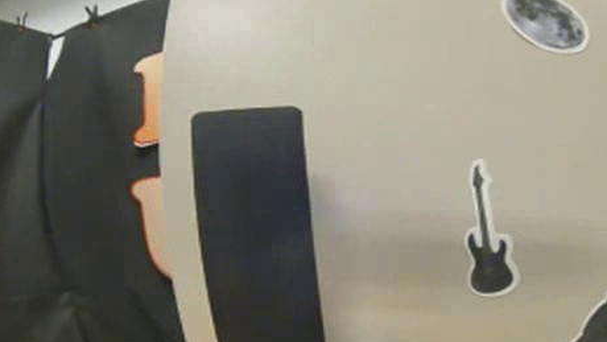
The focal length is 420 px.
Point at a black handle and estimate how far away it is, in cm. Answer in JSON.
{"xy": [263, 279], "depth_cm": 11.6}
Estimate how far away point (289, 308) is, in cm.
11.8
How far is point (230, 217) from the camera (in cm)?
11.4
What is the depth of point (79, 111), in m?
0.964
